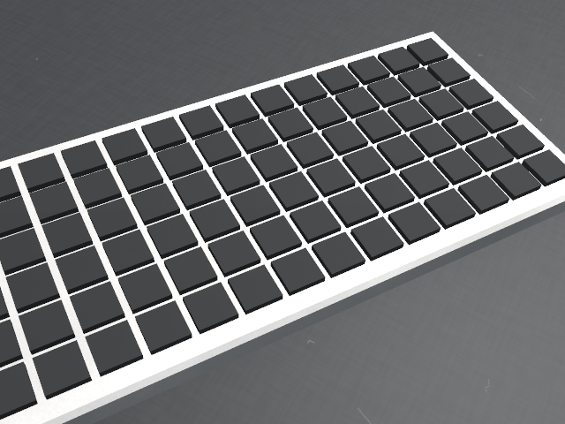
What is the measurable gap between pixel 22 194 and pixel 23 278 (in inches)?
1.82

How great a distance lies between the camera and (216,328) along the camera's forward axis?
25.2 cm

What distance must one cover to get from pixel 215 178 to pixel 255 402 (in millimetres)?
101

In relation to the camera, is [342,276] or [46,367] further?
[342,276]

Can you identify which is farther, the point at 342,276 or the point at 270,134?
the point at 270,134

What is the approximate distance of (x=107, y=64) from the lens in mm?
367

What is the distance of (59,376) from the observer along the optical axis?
0.766ft

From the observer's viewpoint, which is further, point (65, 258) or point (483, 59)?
point (483, 59)

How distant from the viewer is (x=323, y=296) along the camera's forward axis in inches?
10.39

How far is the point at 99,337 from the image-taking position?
24.4 cm

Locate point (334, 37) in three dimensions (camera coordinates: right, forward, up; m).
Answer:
(0.030, 0.394, 0.102)

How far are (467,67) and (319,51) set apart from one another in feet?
0.273

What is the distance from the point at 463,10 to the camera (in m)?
0.420

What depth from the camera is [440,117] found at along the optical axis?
33.1cm

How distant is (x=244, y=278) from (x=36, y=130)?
144mm

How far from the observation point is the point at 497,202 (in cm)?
29.6

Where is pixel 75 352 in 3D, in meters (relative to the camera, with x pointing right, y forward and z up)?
(-0.074, 0.240, -0.050)
